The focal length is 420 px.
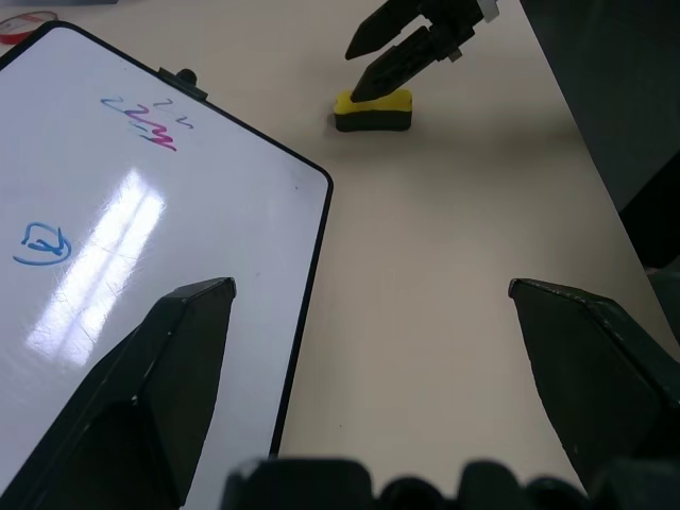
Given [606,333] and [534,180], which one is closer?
[606,333]

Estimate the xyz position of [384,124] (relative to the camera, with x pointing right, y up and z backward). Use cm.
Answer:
(3.9, 11.4, -35.5)

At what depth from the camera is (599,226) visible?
0.279 metres

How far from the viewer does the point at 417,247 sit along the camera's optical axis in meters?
0.280

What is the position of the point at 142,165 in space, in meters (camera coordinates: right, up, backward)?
(-0.109, 0.052, -0.232)

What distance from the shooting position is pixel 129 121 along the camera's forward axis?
0.789ft

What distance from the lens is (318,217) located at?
288 millimetres

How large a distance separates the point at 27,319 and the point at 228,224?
10.8 centimetres

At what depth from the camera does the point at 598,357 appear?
7.1cm

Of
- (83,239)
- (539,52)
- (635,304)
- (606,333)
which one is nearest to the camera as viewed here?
(606,333)

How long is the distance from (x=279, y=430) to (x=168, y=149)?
17.1 cm

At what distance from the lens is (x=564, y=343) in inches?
3.17

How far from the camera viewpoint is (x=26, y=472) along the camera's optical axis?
53 millimetres

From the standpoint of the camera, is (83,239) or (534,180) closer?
(83,239)

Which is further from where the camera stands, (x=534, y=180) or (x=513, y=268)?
(x=534, y=180)

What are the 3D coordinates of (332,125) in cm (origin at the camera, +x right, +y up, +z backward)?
(-0.6, 11.7, -37.0)

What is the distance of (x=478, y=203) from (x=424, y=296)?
9.0cm

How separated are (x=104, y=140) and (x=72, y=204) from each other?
0.150 ft

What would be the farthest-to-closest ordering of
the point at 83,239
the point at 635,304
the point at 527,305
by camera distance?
the point at 635,304 > the point at 83,239 > the point at 527,305

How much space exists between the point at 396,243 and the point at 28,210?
0.203 m

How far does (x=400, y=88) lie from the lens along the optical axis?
0.362 metres

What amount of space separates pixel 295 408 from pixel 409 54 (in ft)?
0.863

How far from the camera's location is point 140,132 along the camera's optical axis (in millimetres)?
242
